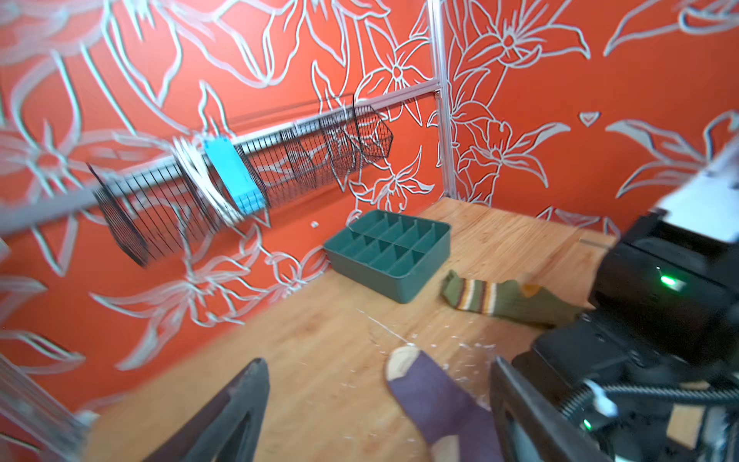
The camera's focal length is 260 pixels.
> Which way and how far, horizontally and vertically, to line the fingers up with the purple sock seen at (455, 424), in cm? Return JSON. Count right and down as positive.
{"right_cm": 12.1, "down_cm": 33.0}
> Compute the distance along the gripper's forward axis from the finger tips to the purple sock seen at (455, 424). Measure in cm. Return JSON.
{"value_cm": 15.4}
